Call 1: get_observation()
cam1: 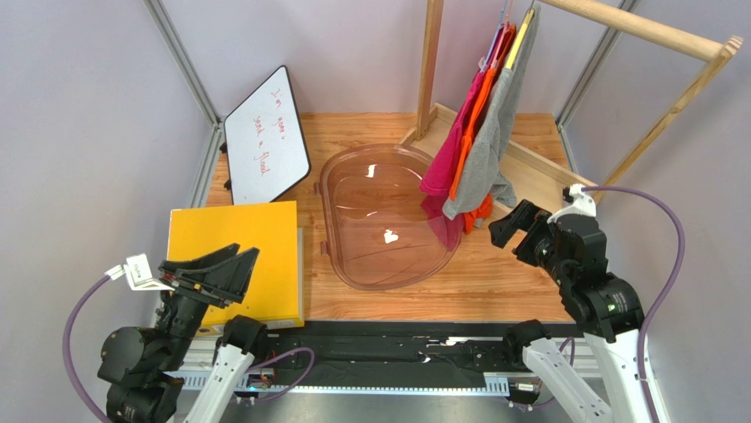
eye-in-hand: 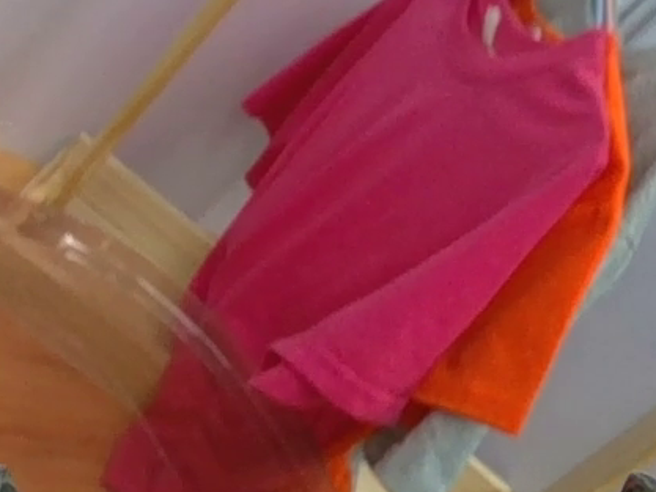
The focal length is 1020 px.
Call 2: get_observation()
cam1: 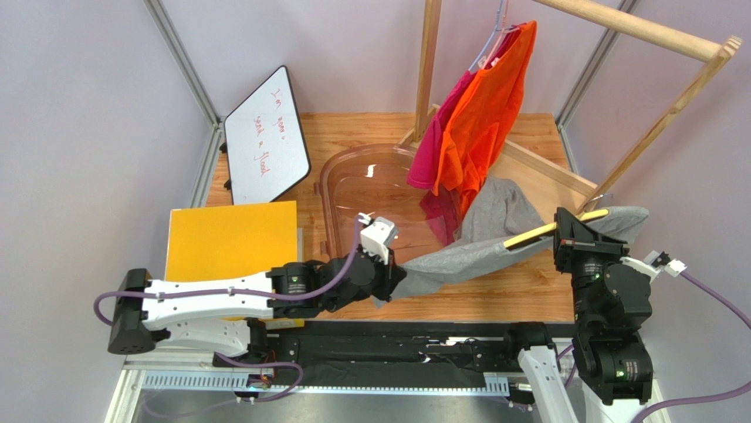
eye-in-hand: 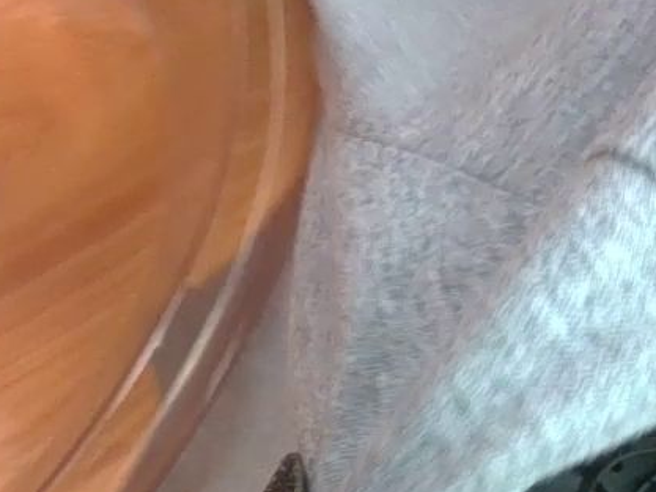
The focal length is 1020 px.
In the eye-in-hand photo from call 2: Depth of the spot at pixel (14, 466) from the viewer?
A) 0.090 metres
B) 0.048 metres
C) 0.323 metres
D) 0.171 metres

C) 0.323 metres

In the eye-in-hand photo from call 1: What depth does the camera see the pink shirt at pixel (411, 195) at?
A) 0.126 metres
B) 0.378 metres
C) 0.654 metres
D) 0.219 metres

C) 0.654 metres

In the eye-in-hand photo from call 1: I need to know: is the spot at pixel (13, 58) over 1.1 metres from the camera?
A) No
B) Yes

A) No

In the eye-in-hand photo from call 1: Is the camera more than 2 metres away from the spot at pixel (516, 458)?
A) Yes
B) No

B) No

